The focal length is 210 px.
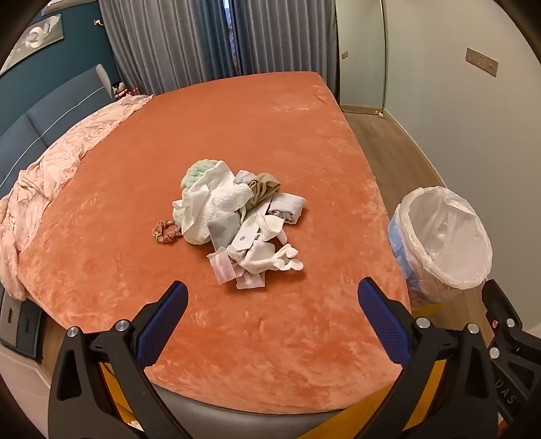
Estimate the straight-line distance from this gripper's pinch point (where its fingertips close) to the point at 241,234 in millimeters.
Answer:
211

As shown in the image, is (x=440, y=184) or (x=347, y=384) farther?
(x=440, y=184)

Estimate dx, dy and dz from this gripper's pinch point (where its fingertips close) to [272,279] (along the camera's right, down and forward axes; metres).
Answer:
(0.001, 0.063, 0.201)

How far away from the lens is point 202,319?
11.60 inches

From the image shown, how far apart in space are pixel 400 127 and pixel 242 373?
201.1 cm

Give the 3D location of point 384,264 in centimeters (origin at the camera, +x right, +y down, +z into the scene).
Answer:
(19.9, 8.0, 32.2)

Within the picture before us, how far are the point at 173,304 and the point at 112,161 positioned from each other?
0.96 meters

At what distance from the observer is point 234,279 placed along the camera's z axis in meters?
0.34

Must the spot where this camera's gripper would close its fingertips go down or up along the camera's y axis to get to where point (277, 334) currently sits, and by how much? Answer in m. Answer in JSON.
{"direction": "down", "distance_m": 0.134}

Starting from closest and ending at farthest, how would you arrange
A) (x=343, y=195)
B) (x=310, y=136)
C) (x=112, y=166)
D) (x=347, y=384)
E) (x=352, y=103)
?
(x=347, y=384) → (x=343, y=195) → (x=310, y=136) → (x=112, y=166) → (x=352, y=103)

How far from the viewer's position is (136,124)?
98.5 centimetres

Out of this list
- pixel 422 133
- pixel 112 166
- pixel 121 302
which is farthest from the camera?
pixel 422 133

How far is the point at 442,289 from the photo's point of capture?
267mm

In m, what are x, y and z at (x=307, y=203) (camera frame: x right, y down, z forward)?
(0.076, -0.034, 0.430)

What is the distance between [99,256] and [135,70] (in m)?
2.35

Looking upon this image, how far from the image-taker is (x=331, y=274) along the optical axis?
325 millimetres

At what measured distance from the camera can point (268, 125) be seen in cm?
67.7

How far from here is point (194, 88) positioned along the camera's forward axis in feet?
4.16

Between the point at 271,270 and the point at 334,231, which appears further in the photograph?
the point at 334,231

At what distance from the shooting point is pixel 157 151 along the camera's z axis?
2.221 feet

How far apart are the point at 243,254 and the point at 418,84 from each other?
5.746ft

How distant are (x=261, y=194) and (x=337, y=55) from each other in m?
1.96

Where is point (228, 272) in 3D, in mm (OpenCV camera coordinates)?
(-63, 77, 295)

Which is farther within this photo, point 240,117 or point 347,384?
point 240,117

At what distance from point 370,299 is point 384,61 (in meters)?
2.33

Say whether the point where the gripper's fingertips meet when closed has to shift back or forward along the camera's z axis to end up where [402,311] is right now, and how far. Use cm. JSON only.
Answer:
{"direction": "back", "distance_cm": 5.6}

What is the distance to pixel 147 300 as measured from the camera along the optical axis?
318 mm
